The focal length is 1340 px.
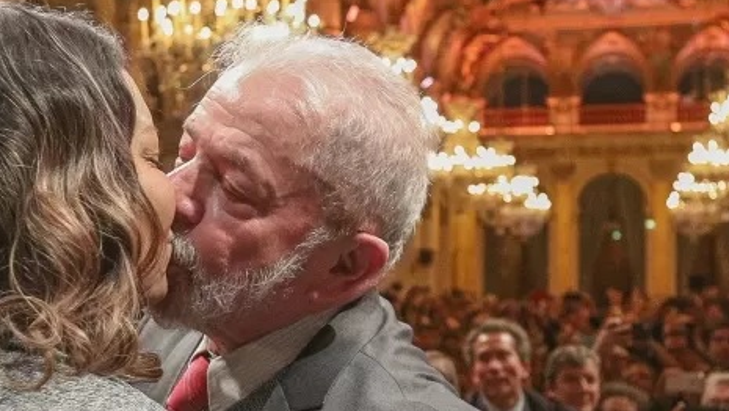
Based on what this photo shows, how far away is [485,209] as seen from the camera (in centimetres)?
2932

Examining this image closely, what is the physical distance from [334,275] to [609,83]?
36550mm

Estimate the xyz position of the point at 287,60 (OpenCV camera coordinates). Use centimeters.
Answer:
(-12, -23, 212)

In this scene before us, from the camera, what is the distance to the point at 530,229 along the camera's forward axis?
117 ft

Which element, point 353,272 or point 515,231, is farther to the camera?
point 515,231

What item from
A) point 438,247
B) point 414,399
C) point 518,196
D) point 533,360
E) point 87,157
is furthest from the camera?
point 438,247

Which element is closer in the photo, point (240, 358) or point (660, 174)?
point (240, 358)

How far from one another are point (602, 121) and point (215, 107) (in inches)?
1395

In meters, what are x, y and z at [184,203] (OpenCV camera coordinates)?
(-0.28, 0.00, 2.07)

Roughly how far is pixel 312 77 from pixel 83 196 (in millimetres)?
751

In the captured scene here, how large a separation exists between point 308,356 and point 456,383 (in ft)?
20.4

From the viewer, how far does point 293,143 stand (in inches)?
80.8

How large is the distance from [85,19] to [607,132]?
35807 mm

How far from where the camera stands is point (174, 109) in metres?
10.6

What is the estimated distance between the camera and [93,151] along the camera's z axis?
143cm

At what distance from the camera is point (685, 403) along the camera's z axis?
6909 mm

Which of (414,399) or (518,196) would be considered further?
(518,196)

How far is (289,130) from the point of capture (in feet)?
6.73

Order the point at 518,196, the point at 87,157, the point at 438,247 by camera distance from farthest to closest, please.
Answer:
1. the point at 438,247
2. the point at 518,196
3. the point at 87,157

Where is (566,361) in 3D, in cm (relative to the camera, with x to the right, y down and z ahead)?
(109, 84, 724)

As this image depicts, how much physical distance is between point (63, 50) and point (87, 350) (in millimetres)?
339

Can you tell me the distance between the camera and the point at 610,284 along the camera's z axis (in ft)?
125

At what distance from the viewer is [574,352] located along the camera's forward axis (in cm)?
724
